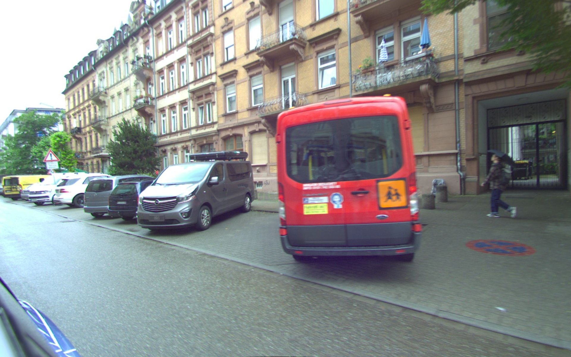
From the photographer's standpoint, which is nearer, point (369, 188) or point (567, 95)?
point (369, 188)

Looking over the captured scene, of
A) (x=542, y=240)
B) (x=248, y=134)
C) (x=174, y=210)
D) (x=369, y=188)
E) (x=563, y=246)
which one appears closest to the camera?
(x=369, y=188)

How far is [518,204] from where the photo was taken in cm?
725

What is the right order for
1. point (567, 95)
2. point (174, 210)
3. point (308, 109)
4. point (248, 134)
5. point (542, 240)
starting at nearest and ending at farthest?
point (308, 109), point (542, 240), point (174, 210), point (567, 95), point (248, 134)

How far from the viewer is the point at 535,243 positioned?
17.3ft

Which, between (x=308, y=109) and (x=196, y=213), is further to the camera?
(x=196, y=213)

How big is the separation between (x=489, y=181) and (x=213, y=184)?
292 inches

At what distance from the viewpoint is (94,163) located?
41.8 meters

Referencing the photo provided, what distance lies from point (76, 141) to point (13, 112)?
121 ft

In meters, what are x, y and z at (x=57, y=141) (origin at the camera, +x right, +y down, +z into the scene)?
(-28.47, -4.44, 37.73)

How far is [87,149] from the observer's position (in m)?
43.2

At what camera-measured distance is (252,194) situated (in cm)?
1172

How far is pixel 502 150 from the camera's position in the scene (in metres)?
7.43

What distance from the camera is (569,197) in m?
9.56

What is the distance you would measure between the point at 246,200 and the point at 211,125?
42.9 feet

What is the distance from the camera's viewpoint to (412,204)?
3.80 meters

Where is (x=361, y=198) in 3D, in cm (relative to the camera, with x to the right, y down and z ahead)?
(106, 27, 392)

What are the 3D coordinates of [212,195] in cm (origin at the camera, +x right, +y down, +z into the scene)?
(-201, 50, 868)

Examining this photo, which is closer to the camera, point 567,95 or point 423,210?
point 423,210

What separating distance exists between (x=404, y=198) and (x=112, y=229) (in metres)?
8.97

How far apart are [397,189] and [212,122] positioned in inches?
800

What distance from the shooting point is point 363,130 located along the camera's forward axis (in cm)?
401

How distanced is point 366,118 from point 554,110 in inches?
662
